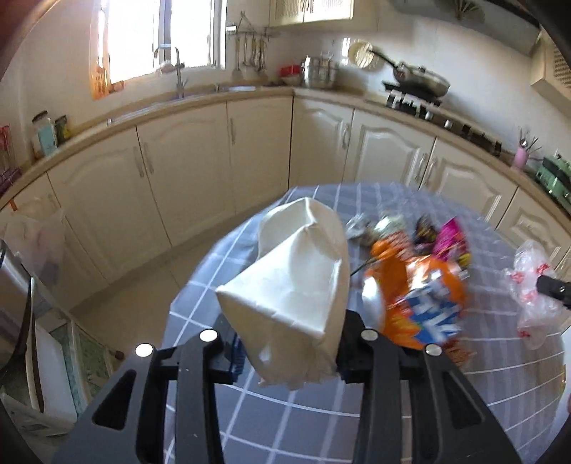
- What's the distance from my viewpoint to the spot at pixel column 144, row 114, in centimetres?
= 62
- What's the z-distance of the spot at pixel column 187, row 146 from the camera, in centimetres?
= 84
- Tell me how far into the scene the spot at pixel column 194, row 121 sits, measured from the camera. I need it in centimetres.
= 79
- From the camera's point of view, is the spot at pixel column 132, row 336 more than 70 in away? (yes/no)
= No
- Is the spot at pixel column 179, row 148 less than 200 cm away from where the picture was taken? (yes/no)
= Yes
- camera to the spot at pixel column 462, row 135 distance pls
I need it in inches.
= 26
